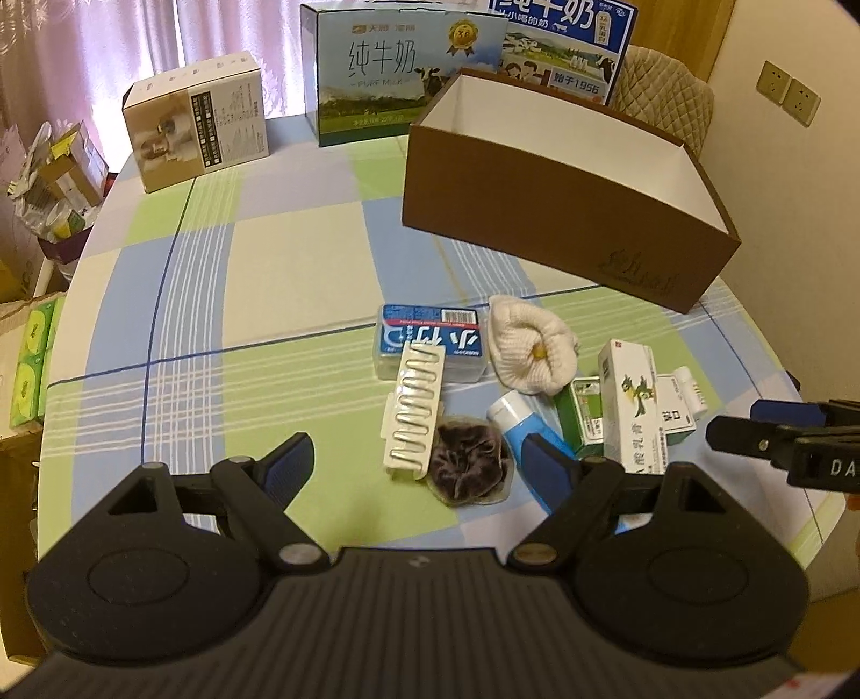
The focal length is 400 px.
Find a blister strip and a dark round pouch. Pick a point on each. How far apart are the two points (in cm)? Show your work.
Blister strip: pixel (414, 408), depth ≈ 24.6 cm
Dark round pouch: pixel (467, 465), depth ≈ 24.0 cm
Offset in the image plane ≈ 4.9 cm
Depth offset = 24.6 - 24.0 = 0.6 cm
Total distance = √(offset in the image plane² + depth offset²) = √(4.9² + 0.6²) = 4.9 cm
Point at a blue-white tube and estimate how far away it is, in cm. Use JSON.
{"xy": [518, 424], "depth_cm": 26.6}
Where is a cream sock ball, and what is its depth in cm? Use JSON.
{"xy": [531, 344], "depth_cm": 28.1}
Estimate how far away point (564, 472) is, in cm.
10.3
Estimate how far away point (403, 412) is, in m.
0.24
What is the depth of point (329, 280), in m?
0.36
